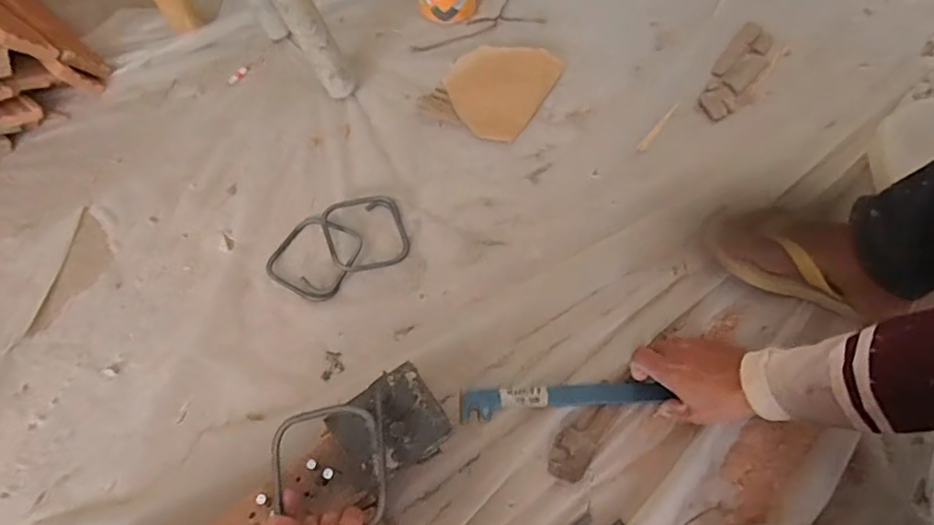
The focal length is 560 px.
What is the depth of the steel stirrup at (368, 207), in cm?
68.9
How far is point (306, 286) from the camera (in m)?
0.673
